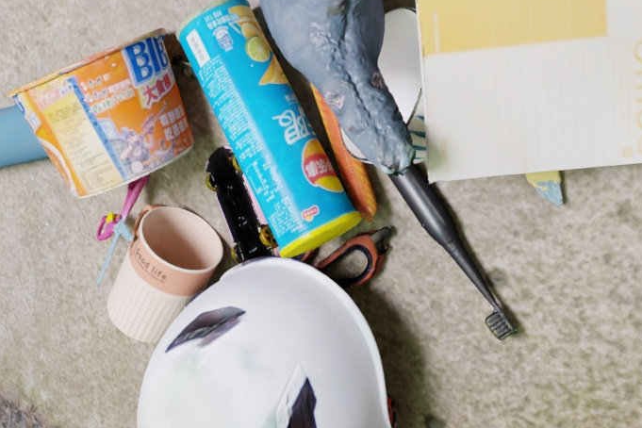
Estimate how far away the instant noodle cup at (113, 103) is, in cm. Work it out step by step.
Edge pixels: (13, 98), (165, 33)
True size ≈ 14.9 cm
Size in pixels = sqrt((165 - 13)^2 + (98 - 33)^2) = 165 px
Focal length ≈ 870 px
Depth = focal length * true size / size in pixels = 870 * 14.9 / 165 = 78.6 cm
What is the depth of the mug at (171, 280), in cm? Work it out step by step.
Edge pixels: (190, 211), (140, 342)
True size ≈ 13.5 cm
Size in pixels = sqrt((190 - 140)^2 + (342 - 211)^2) = 140 px
Depth = focal length * true size / size in pixels = 870 * 13.5 / 140 = 83.9 cm
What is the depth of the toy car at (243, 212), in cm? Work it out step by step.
Edge pixels: (214, 150), (258, 257)
True size ≈ 10.5 cm
Size in pixels = sqrt((258 - 214)^2 + (257 - 150)^2) = 116 px
Depth = focal length * true size / size in pixels = 870 * 10.5 / 116 = 78.8 cm
